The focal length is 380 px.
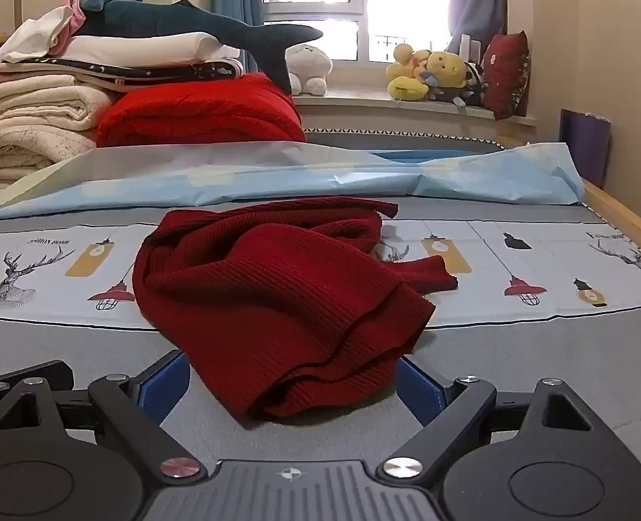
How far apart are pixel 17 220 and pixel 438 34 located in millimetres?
2317

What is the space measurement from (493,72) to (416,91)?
38.5 cm

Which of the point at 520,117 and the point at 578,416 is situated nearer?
the point at 578,416

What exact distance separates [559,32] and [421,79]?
74.8cm

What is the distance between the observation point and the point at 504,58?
1.42m

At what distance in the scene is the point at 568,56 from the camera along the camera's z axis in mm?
1263

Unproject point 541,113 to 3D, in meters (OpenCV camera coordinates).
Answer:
(1.026, -0.678, 1.436)

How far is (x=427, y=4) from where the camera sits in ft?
6.33

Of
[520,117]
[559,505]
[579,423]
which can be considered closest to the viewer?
[559,505]

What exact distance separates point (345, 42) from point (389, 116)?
88.6cm

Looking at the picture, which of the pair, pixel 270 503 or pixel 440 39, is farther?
pixel 440 39

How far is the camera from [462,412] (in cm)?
7.6

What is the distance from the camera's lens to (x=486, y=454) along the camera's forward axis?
5.8 centimetres

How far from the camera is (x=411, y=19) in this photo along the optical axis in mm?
1989

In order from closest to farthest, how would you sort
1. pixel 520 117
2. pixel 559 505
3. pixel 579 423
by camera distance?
pixel 559 505
pixel 579 423
pixel 520 117

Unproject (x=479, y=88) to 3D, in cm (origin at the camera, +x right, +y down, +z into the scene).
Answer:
(77.0, -81.9, 156.3)

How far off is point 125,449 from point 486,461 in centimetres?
6.8

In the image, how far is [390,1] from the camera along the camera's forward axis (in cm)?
194.4

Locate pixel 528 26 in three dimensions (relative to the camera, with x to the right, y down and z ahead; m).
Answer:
(0.950, -1.049, 1.275)

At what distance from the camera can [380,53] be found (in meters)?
2.12

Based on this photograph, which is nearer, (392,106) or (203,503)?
(203,503)

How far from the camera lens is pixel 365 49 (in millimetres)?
2108

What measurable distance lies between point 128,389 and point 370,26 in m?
2.49
